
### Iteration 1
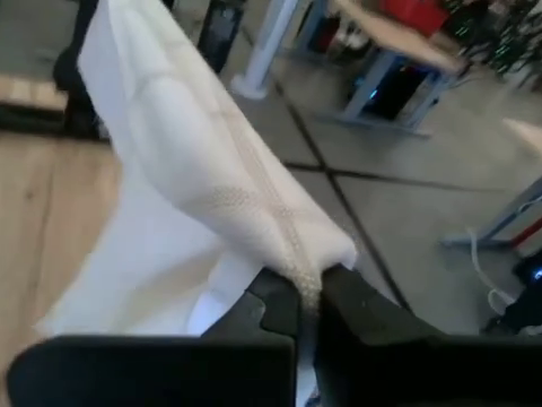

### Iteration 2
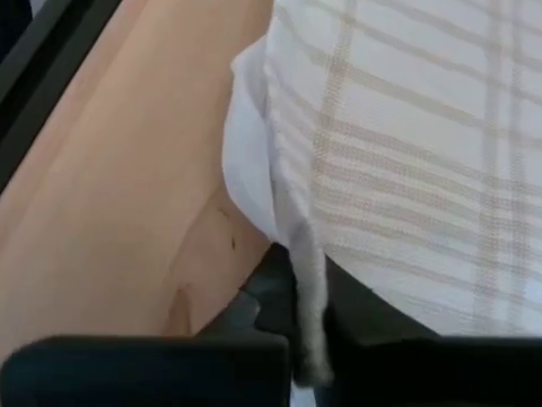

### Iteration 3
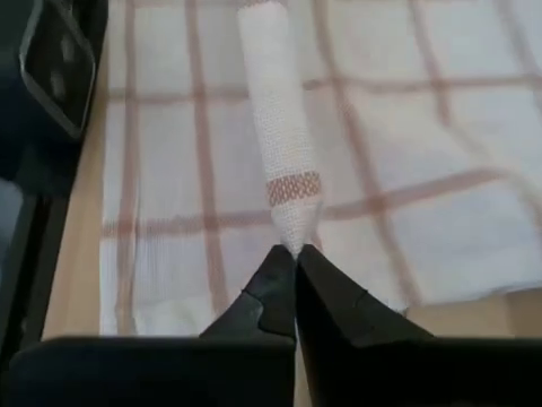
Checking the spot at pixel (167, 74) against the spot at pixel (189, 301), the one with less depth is the spot at pixel (189, 301).
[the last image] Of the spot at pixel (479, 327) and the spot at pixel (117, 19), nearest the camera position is the spot at pixel (479, 327).
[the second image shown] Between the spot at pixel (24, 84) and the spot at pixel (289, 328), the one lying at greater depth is the spot at pixel (24, 84).
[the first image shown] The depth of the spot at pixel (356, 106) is 10 feet.
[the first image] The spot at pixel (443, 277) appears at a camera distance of 7 feet.
